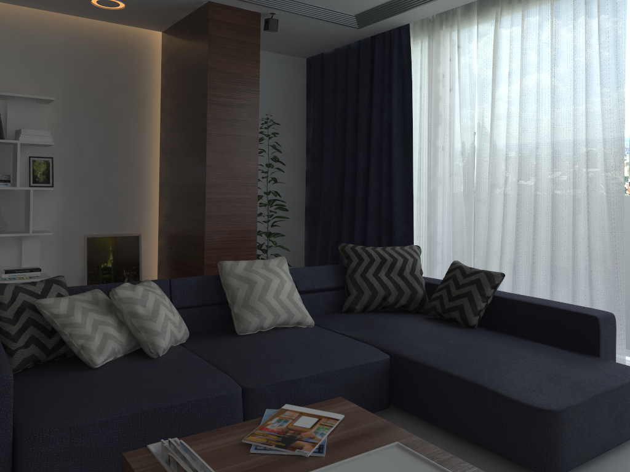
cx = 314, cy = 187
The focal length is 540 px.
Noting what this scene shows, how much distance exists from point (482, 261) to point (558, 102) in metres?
1.29

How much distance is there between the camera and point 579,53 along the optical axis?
3517 millimetres

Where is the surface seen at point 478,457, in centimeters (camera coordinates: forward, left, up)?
(228, -69, -113)

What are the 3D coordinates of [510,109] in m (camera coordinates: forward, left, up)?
(3.92, -1.41, 0.56)

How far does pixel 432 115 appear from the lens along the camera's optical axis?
4.51 m

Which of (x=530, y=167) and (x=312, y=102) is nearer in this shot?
(x=530, y=167)

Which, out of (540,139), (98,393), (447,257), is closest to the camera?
(98,393)

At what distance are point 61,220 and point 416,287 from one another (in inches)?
120

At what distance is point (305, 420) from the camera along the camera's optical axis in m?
1.79

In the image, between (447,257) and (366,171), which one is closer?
(447,257)

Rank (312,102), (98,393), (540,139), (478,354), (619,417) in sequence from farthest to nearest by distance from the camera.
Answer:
(312,102), (540,139), (478,354), (619,417), (98,393)

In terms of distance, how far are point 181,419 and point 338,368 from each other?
76 cm

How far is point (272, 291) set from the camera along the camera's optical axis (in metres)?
3.08

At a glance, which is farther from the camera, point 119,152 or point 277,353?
point 119,152

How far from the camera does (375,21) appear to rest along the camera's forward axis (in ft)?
15.0

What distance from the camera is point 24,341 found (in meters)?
2.34

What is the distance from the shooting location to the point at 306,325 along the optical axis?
313 centimetres

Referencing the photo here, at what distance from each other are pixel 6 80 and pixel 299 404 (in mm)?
3642

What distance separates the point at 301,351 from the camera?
8.81 ft

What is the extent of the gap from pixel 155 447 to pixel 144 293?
1.10m

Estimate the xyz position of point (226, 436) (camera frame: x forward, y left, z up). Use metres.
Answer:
(1.69, 0.28, -0.77)

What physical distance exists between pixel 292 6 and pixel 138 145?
1938 mm

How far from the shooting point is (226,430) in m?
1.73
